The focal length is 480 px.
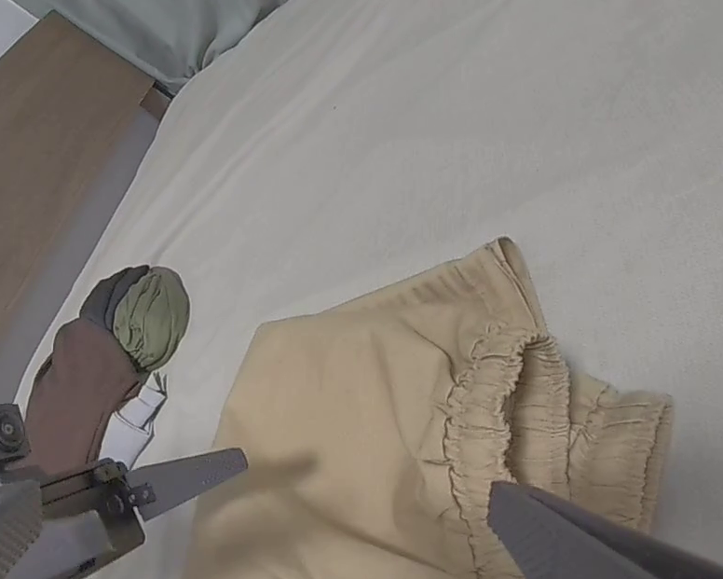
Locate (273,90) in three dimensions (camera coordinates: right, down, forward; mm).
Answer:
(-136, -322, 736)

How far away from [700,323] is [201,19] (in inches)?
52.68

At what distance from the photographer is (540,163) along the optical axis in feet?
0.98

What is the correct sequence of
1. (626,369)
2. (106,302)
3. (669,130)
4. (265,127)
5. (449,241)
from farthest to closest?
1. (265,127)
2. (106,302)
3. (449,241)
4. (669,130)
5. (626,369)

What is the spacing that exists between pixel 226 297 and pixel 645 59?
0.41m

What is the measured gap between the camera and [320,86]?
61.1 centimetres

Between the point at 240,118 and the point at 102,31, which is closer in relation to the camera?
the point at 240,118

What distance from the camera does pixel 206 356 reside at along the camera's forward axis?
1.472 feet

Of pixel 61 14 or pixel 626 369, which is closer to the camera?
pixel 626 369

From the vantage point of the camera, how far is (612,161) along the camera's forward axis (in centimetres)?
26.1

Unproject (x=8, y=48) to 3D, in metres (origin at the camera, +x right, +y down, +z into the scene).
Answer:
(-0.913, -0.636, 0.960)

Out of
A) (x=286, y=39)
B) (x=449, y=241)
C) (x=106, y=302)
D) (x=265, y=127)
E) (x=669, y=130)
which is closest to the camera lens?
(x=669, y=130)

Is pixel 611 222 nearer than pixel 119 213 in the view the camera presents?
Yes

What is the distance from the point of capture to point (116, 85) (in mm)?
1193

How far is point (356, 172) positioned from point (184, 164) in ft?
1.71

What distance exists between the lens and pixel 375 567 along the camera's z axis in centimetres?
20.7

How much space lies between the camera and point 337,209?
0.42 meters

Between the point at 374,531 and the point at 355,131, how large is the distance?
0.37 meters

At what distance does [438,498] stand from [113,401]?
38.6 cm

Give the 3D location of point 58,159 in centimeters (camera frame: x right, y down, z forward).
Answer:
(-74.4, -31.8, 101.5)

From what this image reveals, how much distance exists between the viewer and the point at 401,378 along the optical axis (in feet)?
0.76

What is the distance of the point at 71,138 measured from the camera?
105.5 centimetres

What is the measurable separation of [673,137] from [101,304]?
628 millimetres
